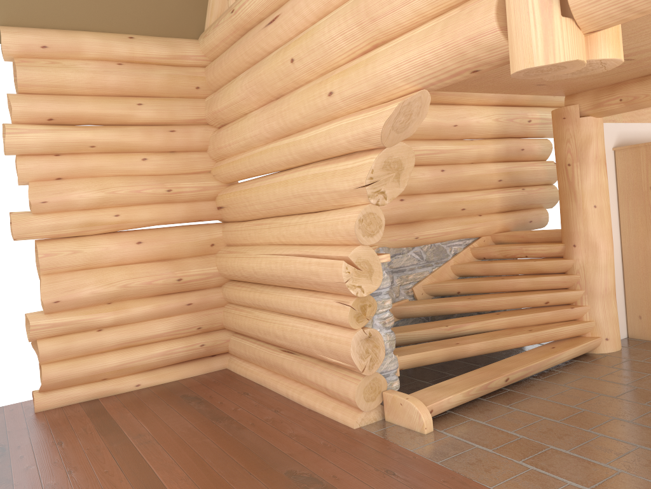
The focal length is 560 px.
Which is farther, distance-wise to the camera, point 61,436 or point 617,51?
point 61,436

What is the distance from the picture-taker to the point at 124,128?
271 inches

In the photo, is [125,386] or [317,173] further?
[125,386]

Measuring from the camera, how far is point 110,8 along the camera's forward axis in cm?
672

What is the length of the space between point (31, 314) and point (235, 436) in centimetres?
304

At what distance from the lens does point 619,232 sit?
7.12 metres

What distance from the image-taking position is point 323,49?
4.90 metres

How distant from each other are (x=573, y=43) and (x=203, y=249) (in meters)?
5.53

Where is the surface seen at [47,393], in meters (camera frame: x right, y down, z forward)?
(-3.24, 1.73, 6.57)

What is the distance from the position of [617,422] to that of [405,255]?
120 inches

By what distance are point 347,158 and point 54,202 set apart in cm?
366

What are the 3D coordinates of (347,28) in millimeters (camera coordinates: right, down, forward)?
(177, -1739, 4542)

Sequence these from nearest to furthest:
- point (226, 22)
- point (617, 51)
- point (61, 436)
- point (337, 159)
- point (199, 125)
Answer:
point (617, 51) → point (337, 159) → point (61, 436) → point (226, 22) → point (199, 125)

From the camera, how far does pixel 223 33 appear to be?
675 centimetres

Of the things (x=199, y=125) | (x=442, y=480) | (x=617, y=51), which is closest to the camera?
(x=617, y=51)

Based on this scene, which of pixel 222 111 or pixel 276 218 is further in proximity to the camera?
pixel 222 111

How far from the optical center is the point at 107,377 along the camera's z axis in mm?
6874

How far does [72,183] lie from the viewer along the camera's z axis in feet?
21.8

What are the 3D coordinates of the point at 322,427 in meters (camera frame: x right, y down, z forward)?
(-0.03, 1.67, 5.15)

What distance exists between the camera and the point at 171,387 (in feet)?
22.9

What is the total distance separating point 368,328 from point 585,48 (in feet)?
9.48

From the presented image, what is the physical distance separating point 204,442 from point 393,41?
3.75 m

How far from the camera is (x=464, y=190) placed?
24.7ft
